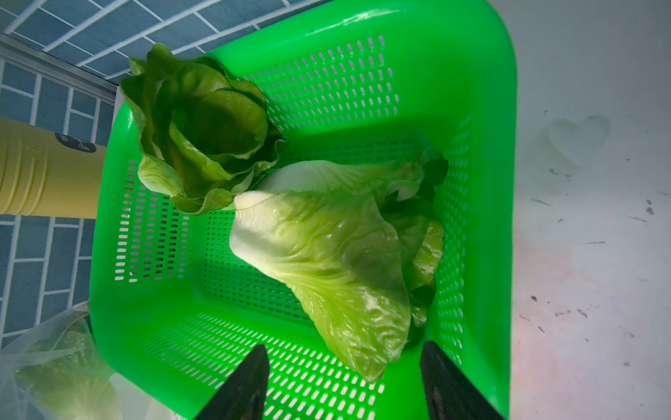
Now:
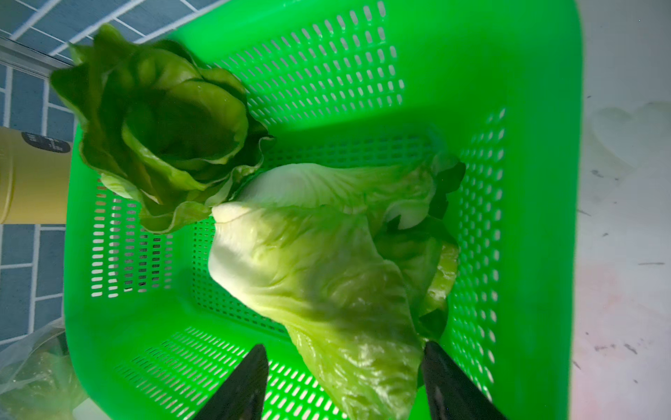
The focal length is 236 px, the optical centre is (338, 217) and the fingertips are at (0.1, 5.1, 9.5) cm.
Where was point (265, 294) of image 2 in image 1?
[285, 262]
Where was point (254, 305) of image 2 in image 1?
[276, 272]
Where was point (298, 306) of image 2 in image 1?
[314, 268]
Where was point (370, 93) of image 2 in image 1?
[371, 104]
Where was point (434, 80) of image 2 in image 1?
[422, 95]
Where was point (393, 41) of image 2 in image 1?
[390, 64]
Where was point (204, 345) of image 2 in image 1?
[216, 327]
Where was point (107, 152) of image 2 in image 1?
[155, 144]
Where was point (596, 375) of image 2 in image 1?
[556, 337]
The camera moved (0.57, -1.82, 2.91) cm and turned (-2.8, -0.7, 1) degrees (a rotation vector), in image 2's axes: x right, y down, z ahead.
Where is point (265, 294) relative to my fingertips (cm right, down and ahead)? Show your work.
Same point in image 1: (285, 262)
Lens distortion: small
With the camera's turn undone = (285, 262) rotated by (2.8, 0.7, -1) degrees = (289, 251)
Disparity in y = 251 - 294 = -43 px
Pixels from centre = 251 - 217 = 34 px
Depth = (focal length · move down - pixels from centre · move ahead) / disparity = (236 · (-1.82) - 34 · 2.91) / (-43) = (-429.52 - 98.94) / (-43) = -528.46 / (-43) = 12.3 cm
Right of the camera ≈ -3.8 cm
Down from the camera ≈ 3.7 cm
Offset = (right, down, depth) - fingertips = (-3.8, 3.7, 12.3) - (0.1, 5.1, 9.5) = (-3.9, -1.4, 2.8) cm
Between the fingers? no
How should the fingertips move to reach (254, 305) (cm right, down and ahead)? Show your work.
Same point in image 1: (276, 272)
Lens distortion: small
With the camera's turn undone = (276, 272) rotated by (2.8, 0.7, -1) degrees = (281, 261)
Disparity in y = 261 - 305 = -44 px
Pixels from centre = 261 - 217 = 44 px
Depth = (focal length · move down - pixels from centre · move ahead) / disparity = (236 · (-1.82) - 44 · 2.91) / (-44) = (-429.52 - 128.04) / (-44) = -557.56 / (-44) = 12.7 cm
Right of the camera ≈ -4.5 cm
Down from the camera ≈ 4.4 cm
Offset = (right, down, depth) - fingertips = (-4.5, 4.4, 12.7) - (0.1, 5.1, 9.5) = (-4.6, -0.7, 3.2) cm
Between the fingers? no
